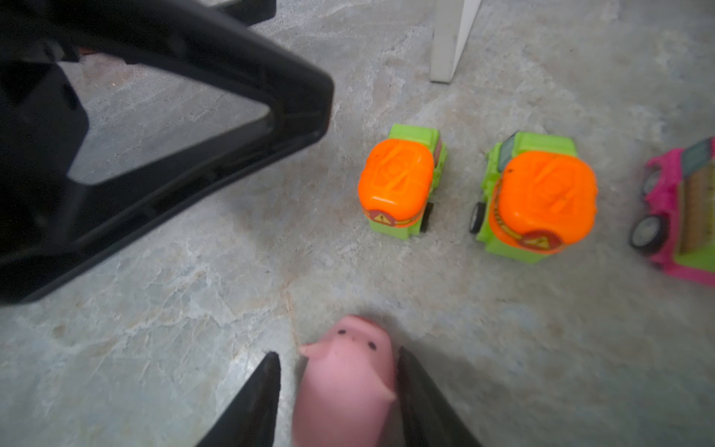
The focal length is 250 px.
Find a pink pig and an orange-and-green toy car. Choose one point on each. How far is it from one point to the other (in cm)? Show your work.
Pink pig: at (346, 398), depth ≈ 8.0 cm
Orange-and-green toy car: at (400, 176), depth ≈ 8.7 cm
Gap in the image plane ≈ 7.1 cm
Depth gap = 8.7 - 8.0 = 0.7 cm
Total distance = √(gap in the image plane² + depth gap²) = √(7.1² + 0.7²) = 7.1 cm
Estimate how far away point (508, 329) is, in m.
0.10
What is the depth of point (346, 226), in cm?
12.6
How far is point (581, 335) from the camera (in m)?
0.09
